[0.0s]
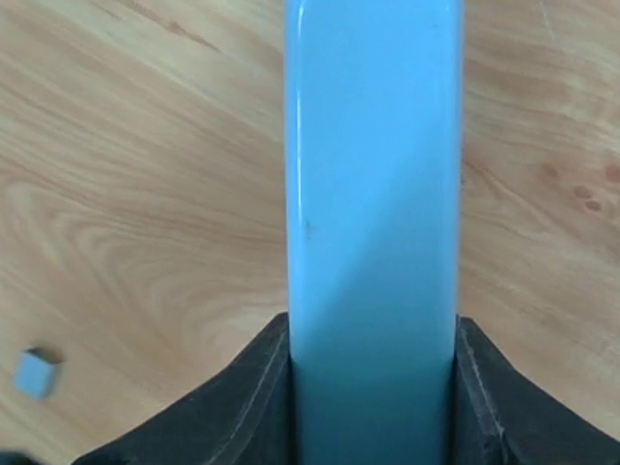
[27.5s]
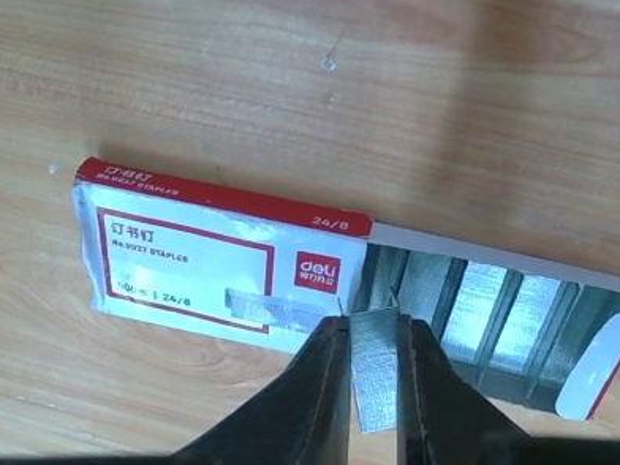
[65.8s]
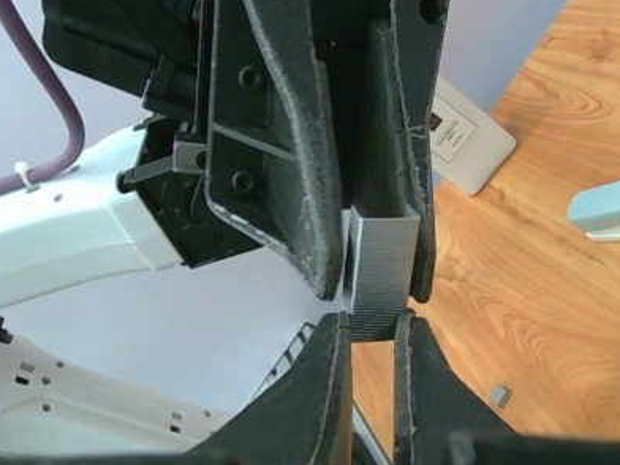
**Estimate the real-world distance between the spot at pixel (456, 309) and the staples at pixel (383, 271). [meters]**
~0.513 meters

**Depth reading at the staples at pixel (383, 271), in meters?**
~0.143 meters

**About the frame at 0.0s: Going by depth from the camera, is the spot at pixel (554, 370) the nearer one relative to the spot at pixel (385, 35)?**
No

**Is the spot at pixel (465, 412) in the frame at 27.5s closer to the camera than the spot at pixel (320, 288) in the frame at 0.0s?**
Yes

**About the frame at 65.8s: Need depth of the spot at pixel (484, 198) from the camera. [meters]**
~0.682 meters

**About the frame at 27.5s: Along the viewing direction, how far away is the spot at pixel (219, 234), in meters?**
~0.156 meters

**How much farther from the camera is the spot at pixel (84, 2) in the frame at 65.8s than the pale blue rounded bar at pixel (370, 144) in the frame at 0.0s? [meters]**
0.152 meters

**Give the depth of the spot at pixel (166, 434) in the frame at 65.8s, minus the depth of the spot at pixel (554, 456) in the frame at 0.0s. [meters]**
0.406 meters

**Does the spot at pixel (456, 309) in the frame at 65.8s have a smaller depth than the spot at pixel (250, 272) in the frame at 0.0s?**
No

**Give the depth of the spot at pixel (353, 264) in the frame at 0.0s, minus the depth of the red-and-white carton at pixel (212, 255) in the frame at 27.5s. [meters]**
-0.048 meters

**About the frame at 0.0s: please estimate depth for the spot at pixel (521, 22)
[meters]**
~0.207 meters

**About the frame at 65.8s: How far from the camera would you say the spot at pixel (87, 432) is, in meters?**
~0.450 meters

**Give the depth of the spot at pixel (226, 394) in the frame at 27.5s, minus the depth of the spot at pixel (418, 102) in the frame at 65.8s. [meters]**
0.039 meters

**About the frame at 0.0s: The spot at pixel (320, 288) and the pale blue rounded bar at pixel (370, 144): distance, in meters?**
~0.025 meters

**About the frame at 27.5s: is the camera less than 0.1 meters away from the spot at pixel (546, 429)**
No

